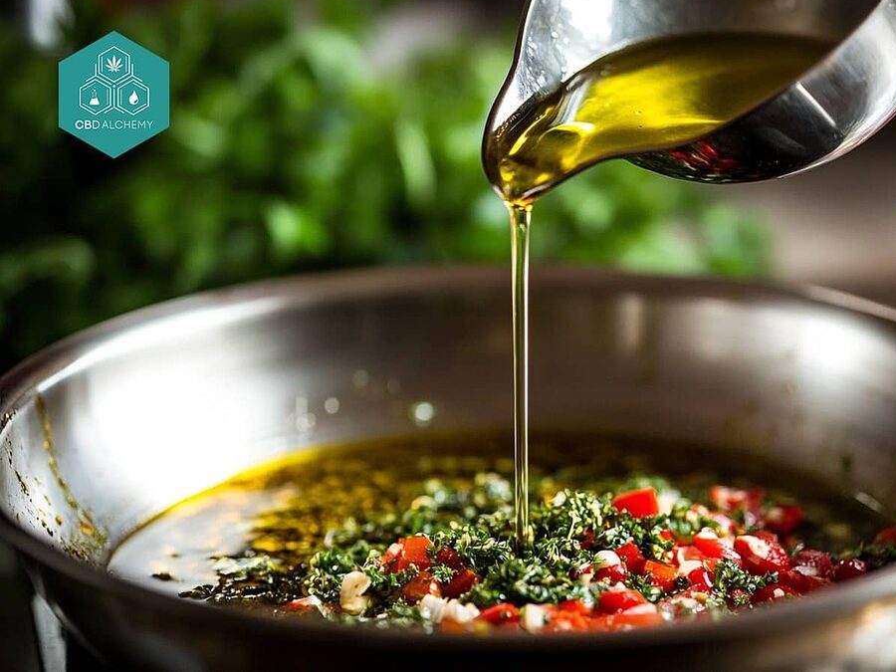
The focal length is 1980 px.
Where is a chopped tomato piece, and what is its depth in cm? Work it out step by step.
Pixel: (635, 618)
Endpoints: (604, 623), (661, 614)
Span in the image = √((661 - 604)² + (623 - 614)²) = 58 px
Real span ≈ 1.3 cm
Distance = focal length · real span / span in the image = 1980 · 1.3 / 58 = 44.4 cm
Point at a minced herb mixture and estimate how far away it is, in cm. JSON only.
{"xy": [568, 556], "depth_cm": 48.9}
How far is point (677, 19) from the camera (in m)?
0.537
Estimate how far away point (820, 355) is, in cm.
58.7
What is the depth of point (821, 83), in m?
0.462
